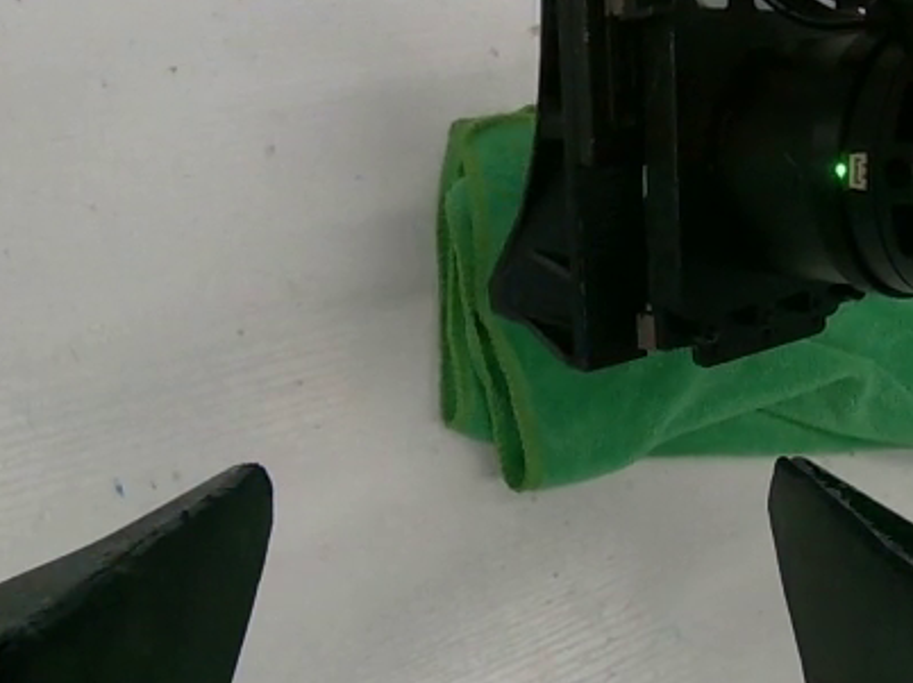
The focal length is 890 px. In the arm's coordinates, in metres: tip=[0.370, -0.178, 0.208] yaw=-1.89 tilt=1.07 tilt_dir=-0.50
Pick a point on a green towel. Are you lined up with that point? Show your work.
Green towel: at (902, 375)
Where the gripper would land if it went straight down: (372, 491)
Offset right in the image ≈ 0.233 m
Offset up in the image ≈ 0.053 m
Image right, in the arm's axes = (cos(yaw), sin(yaw)) = (cos(-1.89), sin(-1.89)) = (-0.314, -0.949)
Image up, in the arm's axes = (-sin(yaw), cos(yaw)) = (0.949, -0.314)
Move = offset right × image right + offset up × image up = 0.233 × (-0.314, -0.949) + 0.053 × (0.949, -0.314) = (-0.023, -0.238) m
Target = tip + move = (0.370, -0.178) + (-0.023, -0.238) = (0.347, -0.416) m
Distance to move = √((-0.023)² + (-0.238)²) = 0.239 m
Lined up (within 0.02 m)? 0.239 ≥ 0.02, so no
